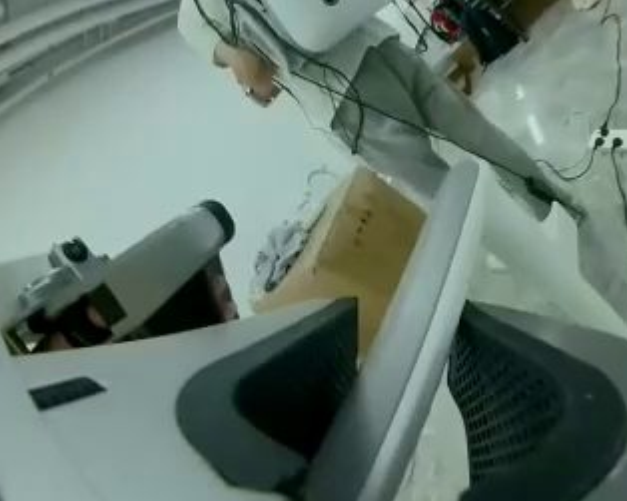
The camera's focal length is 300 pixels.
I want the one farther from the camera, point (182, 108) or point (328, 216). point (182, 108)
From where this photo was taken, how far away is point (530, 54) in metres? Somewhere near 1.44 m.
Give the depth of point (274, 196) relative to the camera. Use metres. Approximately 2.00 m.
